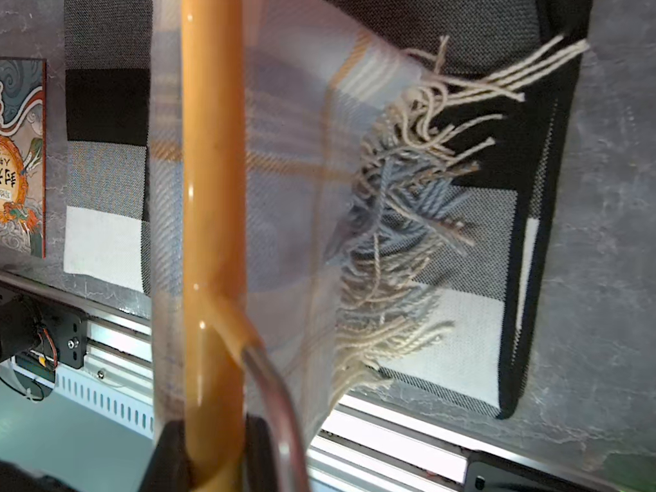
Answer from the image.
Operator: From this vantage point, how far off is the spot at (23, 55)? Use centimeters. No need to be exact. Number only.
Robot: 43
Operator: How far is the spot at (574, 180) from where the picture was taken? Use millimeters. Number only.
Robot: 347
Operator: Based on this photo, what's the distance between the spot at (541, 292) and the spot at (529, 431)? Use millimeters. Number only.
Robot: 100
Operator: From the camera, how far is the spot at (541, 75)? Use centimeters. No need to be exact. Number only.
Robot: 32
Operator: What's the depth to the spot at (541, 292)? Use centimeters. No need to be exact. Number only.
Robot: 37
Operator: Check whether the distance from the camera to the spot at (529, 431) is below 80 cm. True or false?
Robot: True.
